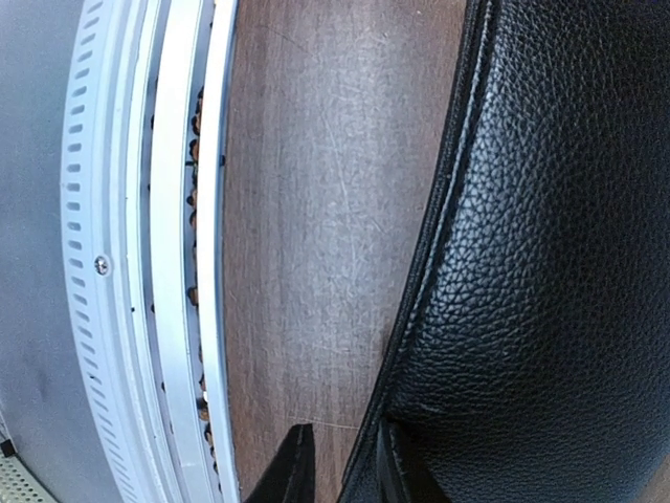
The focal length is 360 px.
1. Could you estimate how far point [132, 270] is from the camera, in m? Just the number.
0.156
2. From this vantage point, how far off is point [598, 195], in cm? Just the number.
8.1
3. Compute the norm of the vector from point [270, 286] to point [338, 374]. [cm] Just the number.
4.2
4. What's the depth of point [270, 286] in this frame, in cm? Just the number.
13.2
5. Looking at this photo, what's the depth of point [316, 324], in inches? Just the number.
5.1
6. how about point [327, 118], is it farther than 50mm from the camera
yes
